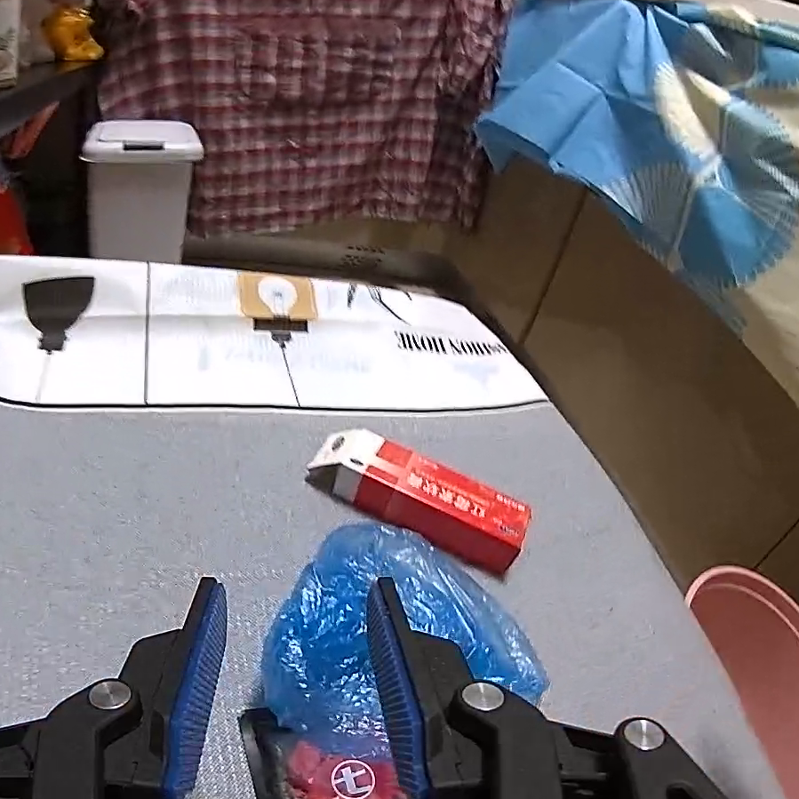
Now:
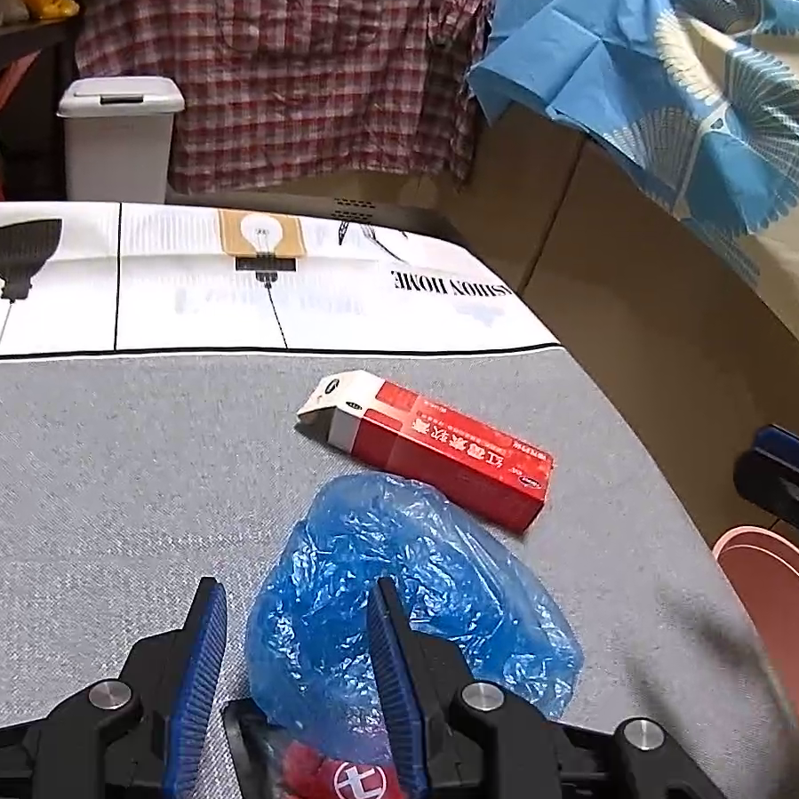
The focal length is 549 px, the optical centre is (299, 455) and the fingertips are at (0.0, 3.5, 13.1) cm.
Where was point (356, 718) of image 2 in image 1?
[351, 723]
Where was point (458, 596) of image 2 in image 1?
[437, 627]
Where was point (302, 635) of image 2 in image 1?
[308, 655]
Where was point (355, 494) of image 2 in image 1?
[355, 540]
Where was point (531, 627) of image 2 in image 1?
[501, 655]
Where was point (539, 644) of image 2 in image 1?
[508, 669]
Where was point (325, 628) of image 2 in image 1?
[327, 651]
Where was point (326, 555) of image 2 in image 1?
[329, 591]
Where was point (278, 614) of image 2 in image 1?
[289, 637]
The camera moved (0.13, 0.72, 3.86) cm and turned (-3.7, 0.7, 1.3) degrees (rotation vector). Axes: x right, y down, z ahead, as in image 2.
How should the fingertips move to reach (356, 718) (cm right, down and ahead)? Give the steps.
Match in image 1: (351, 723)
Lens distortion: too large to triangulate
Estimated depth ≈ 12.7 cm
Right of the camera ≈ 1.4 cm
Down from the camera ≈ 6.7 cm
Offset = (right, down, depth) - fingertips = (1.4, 6.7, 12.7) - (0.0, 3.5, 13.1) = (1.4, 3.2, -0.4) cm
Between the fingers? no
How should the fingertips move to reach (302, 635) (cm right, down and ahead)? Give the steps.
Match in image 1: (308, 655)
Lens distortion: too large to triangulate
Estimated depth ≈ 13.9 cm
Right of the camera = (x - centre x) × depth / focal length = (302 - 299) × 13.9 / 549 = 0.1 cm
Down from the camera = (y - centre y) × depth / focal length = (635 - 455) × 13.9 / 549 = 4.6 cm
Offset = (right, down, depth) - fingertips = (0.1, 4.6, 13.9) - (0.0, 3.5, 13.1) = (0.1, 1.1, 0.8) cm
Between the fingers? maybe
